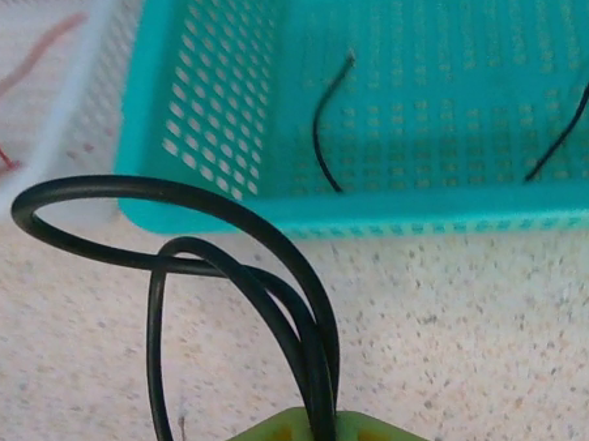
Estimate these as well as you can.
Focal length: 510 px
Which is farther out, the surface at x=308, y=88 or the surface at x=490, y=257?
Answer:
The surface at x=308, y=88.
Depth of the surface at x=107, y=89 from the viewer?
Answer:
29.2 centimetres.
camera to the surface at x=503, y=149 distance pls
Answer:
29.2 centimetres.
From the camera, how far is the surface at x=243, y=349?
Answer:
29.2 centimetres.
